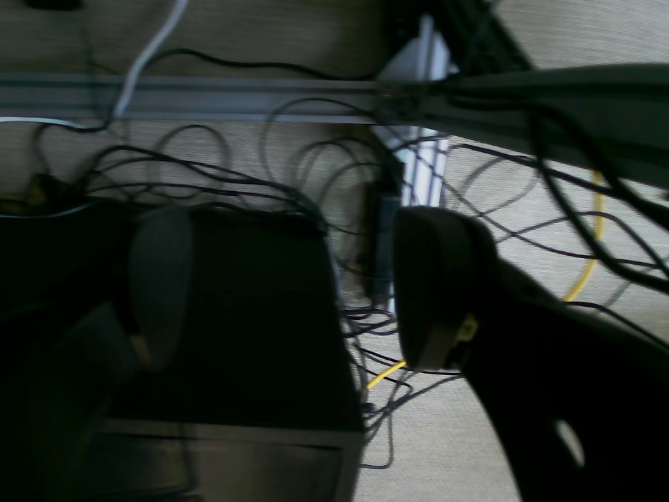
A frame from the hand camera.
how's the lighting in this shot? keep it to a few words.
dim, with dark shadowy areas
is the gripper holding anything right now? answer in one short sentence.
no, there's nothing gripped between its fingers.
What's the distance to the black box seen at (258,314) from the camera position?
Approximately 0.35 m.
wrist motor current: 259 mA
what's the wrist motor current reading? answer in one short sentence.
the wrist motor current is 259 mA.
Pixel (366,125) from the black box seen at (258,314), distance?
Around 0.40 m.
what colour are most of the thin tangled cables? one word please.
black
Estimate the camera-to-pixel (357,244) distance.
0.70 m from the camera.
